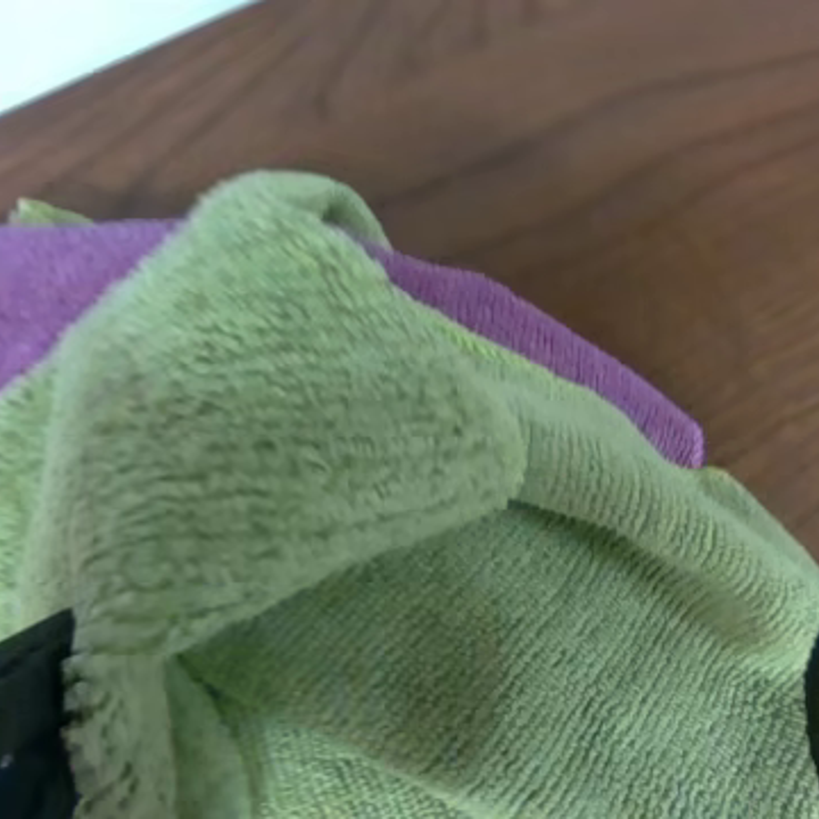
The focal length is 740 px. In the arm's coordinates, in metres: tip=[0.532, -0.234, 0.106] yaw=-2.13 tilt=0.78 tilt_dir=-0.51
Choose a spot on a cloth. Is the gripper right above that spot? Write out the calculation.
Cloth: at (435, 613)
Where the gripper would land: (459, 677)
Error right in the image ≈ -0.004 m
Error up in the image ≈ 0.010 m
Image right, in the arm's axes = (cos(yaw), sin(yaw)) = (cos(-2.13), sin(-2.13)) = (-0.531, -0.848)
Image up, in the arm's axes = (-sin(yaw), cos(yaw)) = (0.848, -0.531)
Move = error right × image right + error up × image up = -0.004 × (-0.531, -0.848) + 0.010 × (0.848, -0.531) = (0.011, -0.002) m
Goal = tip + move = (0.532, -0.234) + (0.011, -0.002) = (0.543, -0.236) m
Length of the move = √(0.011² + (-0.002)²) = 0.011 m
Lined up (within 0.02 m)? 0.011 < 0.02, so yes
